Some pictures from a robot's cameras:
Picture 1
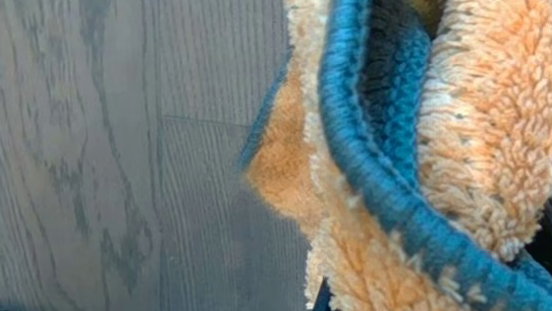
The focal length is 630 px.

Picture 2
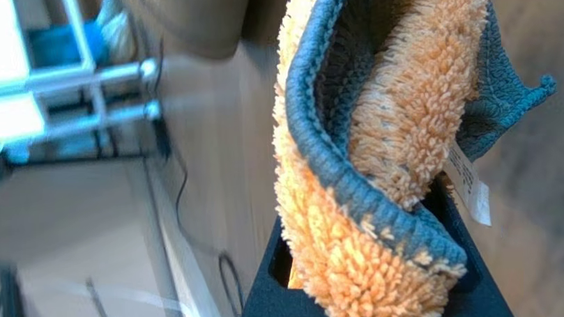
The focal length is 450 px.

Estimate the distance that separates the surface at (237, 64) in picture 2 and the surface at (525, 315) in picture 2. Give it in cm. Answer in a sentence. Going straight from the surface at (237, 64) in picture 2 to the surface at (525, 315) in picture 2 covers 47.4 cm.
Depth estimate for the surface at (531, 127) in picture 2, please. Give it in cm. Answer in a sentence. The range from the camera to the surface at (531, 127) in picture 2 is 22.5 cm.
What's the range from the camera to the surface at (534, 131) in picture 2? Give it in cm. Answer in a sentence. Along the camera's viewing axis, the surface at (534, 131) in picture 2 is 22.4 cm out.
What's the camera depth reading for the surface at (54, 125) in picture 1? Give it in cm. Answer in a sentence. The depth of the surface at (54, 125) in picture 1 is 48.3 cm.
